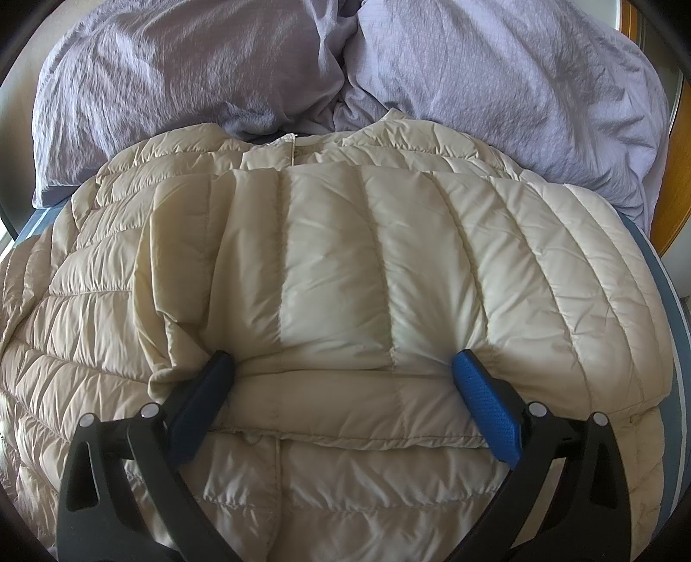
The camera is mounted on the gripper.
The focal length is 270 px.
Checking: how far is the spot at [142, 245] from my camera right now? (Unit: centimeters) 9.7 centimeters
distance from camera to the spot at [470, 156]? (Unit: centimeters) 19.2 centimeters
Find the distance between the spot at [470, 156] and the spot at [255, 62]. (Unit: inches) 8.7 inches
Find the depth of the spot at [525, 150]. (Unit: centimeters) 21.3 centimeters
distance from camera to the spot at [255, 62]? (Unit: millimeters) 180 millimeters
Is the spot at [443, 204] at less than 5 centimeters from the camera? No
